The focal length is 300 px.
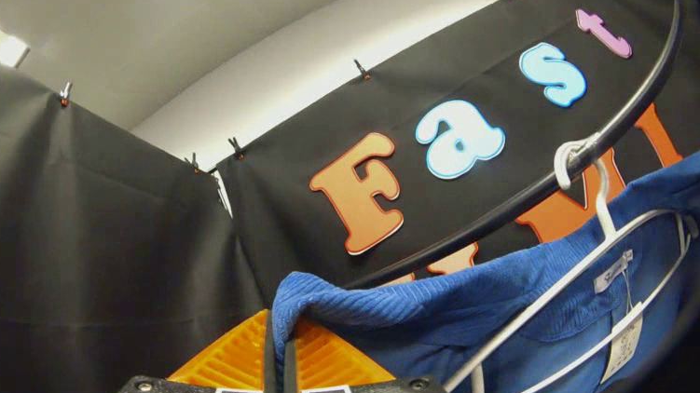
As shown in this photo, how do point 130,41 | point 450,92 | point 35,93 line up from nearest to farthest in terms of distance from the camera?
point 35,93, point 450,92, point 130,41

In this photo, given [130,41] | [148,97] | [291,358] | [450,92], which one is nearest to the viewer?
[291,358]

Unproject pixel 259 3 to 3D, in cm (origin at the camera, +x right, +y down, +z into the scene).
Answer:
(-51.0, -140.1, 146.3)

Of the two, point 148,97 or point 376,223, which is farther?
point 148,97

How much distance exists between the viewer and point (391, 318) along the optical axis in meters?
0.132

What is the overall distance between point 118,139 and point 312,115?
1.975ft

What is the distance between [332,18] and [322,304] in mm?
2044

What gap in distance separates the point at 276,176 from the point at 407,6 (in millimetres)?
1487

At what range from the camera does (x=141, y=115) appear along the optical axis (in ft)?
5.774

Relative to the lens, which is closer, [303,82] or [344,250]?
[344,250]

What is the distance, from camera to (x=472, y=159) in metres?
0.720

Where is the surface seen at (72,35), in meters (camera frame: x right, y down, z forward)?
(-1.510, -1.011, 0.869)

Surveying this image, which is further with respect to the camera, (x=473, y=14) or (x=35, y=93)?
(x=473, y=14)

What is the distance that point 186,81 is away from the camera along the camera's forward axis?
1.729m

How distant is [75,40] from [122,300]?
5.724ft

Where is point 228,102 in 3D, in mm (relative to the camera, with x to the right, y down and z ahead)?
(-718, -641, 1603)

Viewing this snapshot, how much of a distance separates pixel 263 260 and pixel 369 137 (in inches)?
20.25

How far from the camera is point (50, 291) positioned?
261 millimetres

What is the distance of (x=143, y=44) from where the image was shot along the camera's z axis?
1.260 m

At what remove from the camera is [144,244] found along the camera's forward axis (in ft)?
1.724

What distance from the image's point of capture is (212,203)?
0.871 m

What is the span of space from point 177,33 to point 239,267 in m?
1.643

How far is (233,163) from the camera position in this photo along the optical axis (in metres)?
0.990
